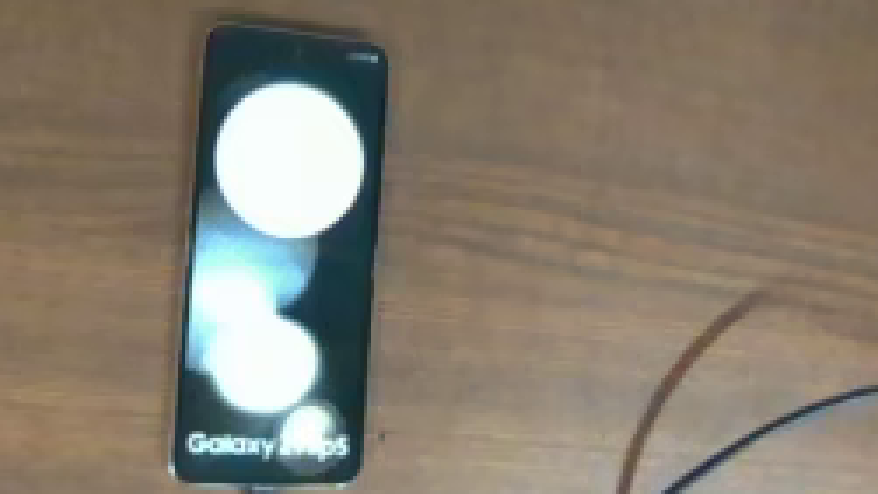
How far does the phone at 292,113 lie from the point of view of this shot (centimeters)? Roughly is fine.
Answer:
Roughly 42 centimeters from the viewpoint.
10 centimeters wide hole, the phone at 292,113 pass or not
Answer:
yep
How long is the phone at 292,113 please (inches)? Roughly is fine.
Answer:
Looks like 7 inches.
